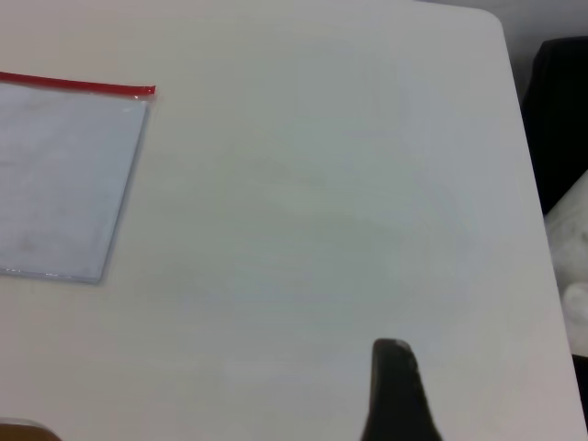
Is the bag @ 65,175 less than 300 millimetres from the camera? Nope.
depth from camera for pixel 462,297 About 52.3 centimetres.
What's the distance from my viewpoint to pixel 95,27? About 66.6 centimetres.
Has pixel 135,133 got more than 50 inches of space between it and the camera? Nope.
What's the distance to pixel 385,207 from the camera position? About 56.9 centimetres.
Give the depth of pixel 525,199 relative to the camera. About 59.0 centimetres.
